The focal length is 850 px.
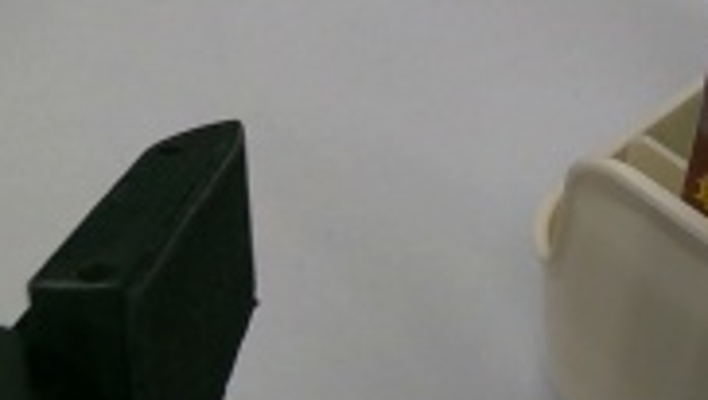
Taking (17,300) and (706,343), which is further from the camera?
(17,300)

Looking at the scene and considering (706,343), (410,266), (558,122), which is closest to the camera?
(706,343)

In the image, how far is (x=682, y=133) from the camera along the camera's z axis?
20.6cm

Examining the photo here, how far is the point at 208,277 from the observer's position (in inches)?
3.37

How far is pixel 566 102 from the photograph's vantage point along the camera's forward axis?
28.0 cm

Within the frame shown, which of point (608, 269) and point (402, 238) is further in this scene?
point (402, 238)

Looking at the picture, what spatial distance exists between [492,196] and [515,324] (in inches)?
1.82

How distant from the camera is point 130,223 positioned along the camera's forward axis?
0.259 ft

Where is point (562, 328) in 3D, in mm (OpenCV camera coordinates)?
(44, 27, 177)

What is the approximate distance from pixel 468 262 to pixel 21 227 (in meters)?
0.130

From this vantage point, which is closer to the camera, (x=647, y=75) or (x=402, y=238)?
(x=402, y=238)

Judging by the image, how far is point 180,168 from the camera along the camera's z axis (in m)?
0.090

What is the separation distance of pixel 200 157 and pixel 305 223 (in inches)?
6.26

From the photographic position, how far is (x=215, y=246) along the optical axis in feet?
0.286

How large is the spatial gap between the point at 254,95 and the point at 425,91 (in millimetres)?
59

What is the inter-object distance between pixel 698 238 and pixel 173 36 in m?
0.236

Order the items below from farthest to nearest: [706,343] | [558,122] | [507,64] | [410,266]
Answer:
1. [507,64]
2. [558,122]
3. [410,266]
4. [706,343]

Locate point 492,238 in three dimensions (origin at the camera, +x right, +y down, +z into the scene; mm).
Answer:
(40, 11, 242)

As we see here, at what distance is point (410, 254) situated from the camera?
0.241m

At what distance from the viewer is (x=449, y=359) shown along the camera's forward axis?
0.217 m

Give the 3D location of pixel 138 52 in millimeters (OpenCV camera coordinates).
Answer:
(-77, -54, 311)

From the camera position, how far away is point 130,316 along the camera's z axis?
0.227 ft

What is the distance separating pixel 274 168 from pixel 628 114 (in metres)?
0.118
